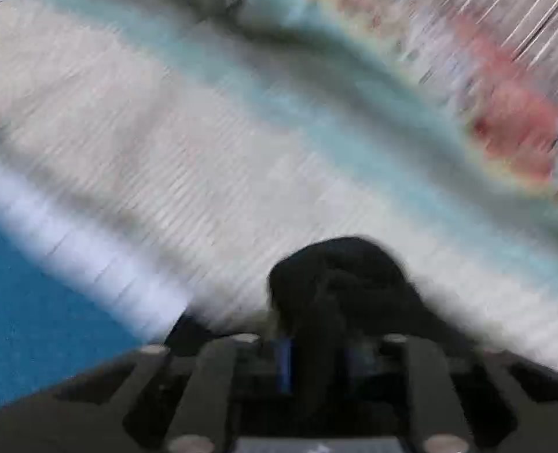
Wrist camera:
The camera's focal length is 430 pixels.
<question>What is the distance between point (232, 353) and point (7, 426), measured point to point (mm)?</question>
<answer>51</answer>
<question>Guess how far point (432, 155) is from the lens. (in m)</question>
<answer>0.61</answer>
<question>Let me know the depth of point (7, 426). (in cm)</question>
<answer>6</answer>
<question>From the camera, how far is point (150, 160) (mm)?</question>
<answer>324</answer>
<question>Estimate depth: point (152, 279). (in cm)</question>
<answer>25</answer>
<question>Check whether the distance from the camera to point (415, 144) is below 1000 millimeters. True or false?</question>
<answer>True.</answer>
